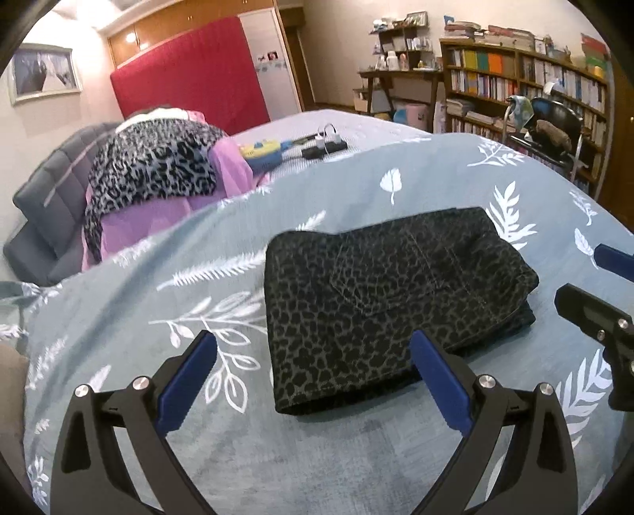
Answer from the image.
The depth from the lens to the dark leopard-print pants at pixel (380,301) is 23.9 cm.
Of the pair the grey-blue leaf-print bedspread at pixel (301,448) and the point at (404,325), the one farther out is the point at (404,325).
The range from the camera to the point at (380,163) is 45.9 cm.
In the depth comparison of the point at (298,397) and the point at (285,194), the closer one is the point at (298,397).
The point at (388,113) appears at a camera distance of 275.7 cm.
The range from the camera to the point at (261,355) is 24.2 cm.
